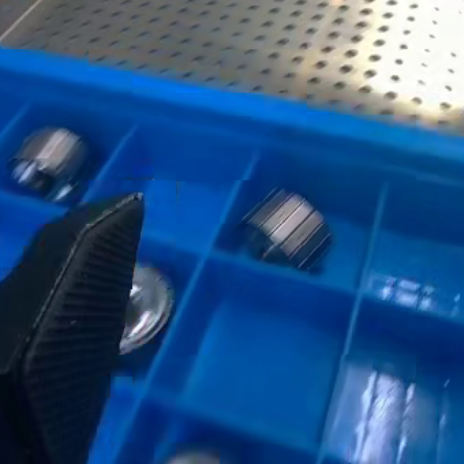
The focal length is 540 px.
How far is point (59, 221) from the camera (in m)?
0.083
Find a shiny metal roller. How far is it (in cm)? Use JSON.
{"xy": [49, 161], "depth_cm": 23.6}
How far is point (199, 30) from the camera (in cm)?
35.8
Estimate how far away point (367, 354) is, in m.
0.195
